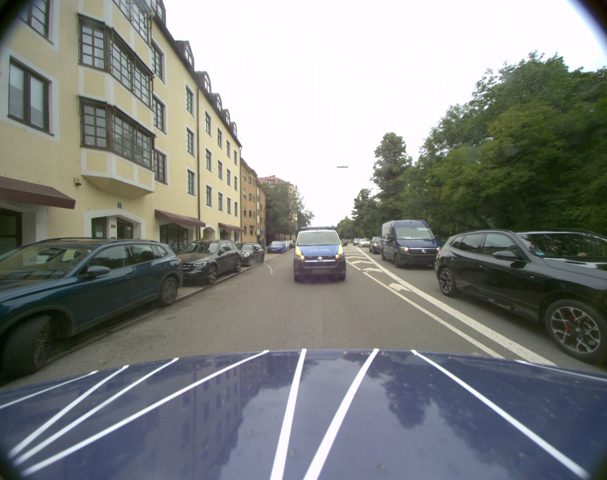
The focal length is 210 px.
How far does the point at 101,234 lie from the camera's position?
956 cm

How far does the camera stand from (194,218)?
1712cm

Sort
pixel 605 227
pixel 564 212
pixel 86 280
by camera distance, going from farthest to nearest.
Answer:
pixel 564 212, pixel 605 227, pixel 86 280

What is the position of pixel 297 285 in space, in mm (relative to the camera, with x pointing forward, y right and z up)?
(7749, -257, -1557)

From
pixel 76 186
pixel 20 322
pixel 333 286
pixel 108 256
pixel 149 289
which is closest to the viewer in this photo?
pixel 20 322

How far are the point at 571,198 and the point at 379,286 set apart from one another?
13.0 m

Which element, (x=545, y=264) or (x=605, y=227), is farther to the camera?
(x=605, y=227)

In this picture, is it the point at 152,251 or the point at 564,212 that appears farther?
the point at 564,212

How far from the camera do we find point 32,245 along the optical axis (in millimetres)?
6820

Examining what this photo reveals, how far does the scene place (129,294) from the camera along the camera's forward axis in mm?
4096

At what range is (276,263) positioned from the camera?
1531 centimetres

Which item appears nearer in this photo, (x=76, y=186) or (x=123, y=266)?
(x=123, y=266)

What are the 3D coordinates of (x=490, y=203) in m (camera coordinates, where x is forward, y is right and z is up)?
(17.87, 15.60, 3.23)

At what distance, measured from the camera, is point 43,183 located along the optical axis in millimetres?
7056

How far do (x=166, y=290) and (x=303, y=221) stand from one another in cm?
5338

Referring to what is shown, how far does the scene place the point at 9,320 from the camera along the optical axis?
2.45 m

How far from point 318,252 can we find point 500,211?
61.6 feet

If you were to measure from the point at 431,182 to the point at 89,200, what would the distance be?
22.9 metres

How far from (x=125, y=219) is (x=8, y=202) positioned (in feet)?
15.7

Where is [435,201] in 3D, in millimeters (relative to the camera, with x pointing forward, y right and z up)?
(22348, 13727, 4274)

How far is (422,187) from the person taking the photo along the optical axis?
79.7ft

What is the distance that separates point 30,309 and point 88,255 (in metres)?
1.33

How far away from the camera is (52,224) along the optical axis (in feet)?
24.0
